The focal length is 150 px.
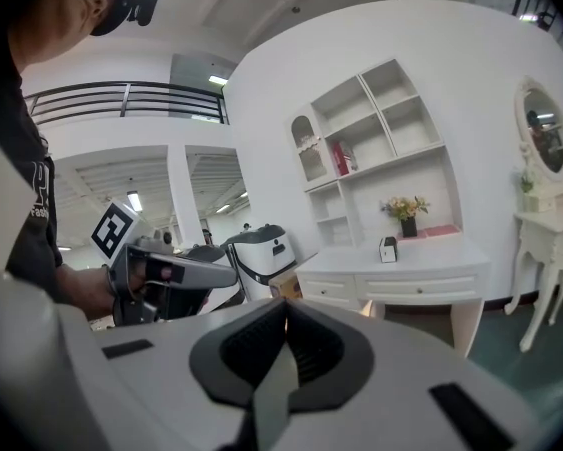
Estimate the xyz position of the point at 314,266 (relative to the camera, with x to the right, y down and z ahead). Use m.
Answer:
(0.206, 0.259, 0.916)

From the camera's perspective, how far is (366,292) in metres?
0.650

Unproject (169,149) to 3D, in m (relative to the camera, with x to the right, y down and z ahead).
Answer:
(-1.354, -0.909, 1.486)

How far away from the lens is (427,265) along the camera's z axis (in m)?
0.462

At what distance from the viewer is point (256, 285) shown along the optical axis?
1.268 m

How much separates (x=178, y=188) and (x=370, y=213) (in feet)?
6.464

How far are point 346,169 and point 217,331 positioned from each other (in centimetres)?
115.2

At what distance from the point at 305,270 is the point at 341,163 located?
798 mm

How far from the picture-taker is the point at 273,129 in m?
1.547

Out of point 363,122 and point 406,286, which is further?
point 363,122

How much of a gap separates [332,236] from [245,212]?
3635 mm

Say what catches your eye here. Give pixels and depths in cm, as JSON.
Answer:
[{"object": "tissue pack", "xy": [387, 251], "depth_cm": 62.8}]

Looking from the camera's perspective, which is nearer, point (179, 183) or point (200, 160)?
point (179, 183)

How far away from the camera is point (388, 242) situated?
666 millimetres

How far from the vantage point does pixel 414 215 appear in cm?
72.6

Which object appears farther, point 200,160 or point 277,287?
point 200,160

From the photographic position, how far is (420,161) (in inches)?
29.93

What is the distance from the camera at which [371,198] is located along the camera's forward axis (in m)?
1.070
